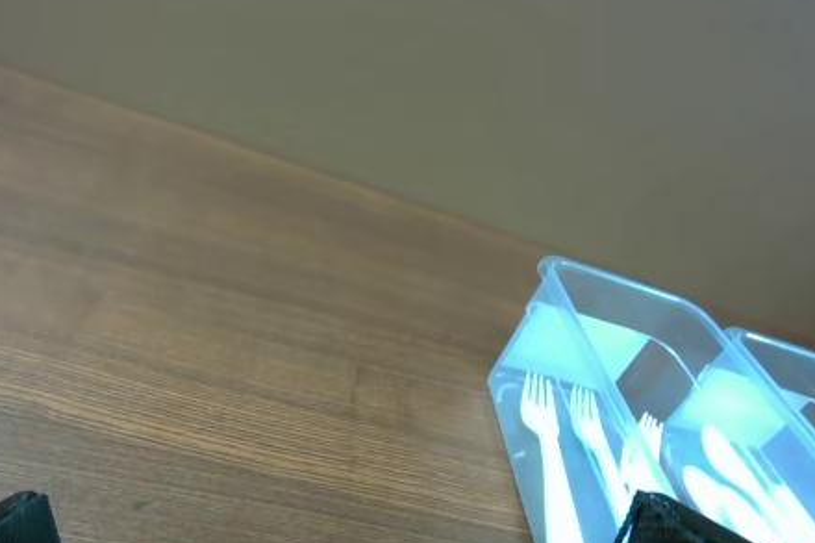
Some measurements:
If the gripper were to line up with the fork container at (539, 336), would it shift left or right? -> right
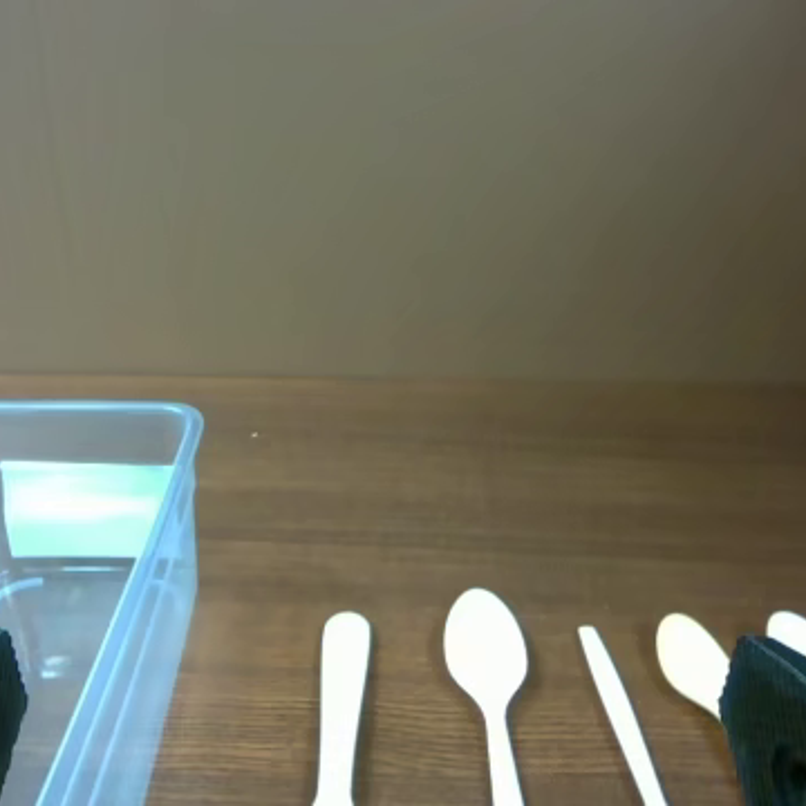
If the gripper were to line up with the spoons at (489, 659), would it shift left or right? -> right
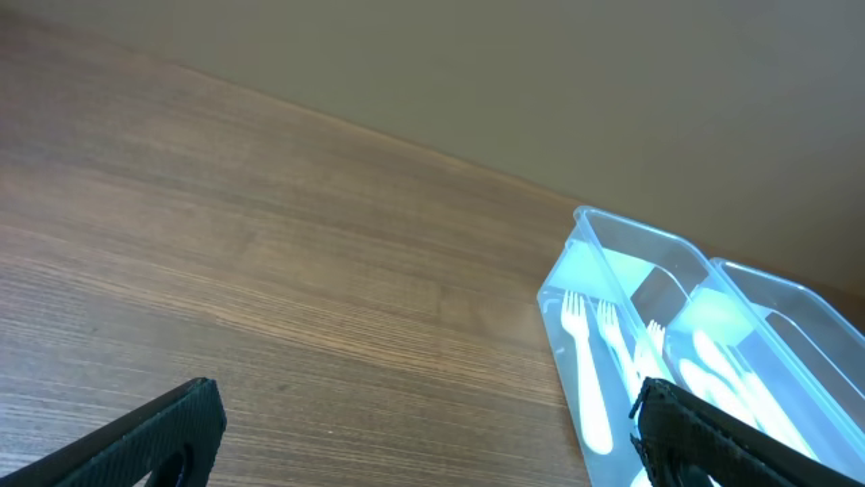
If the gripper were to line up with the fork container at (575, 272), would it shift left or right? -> right
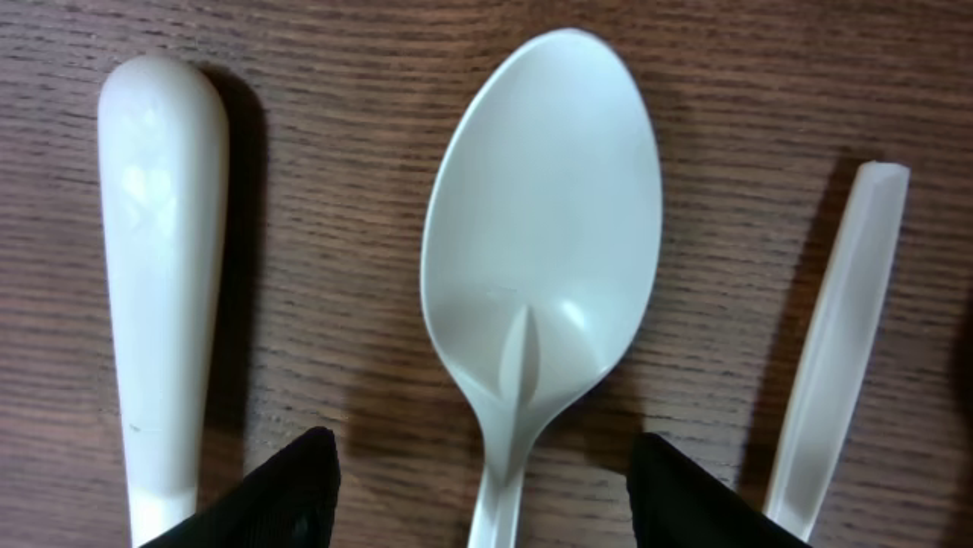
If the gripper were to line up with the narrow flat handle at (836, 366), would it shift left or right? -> right
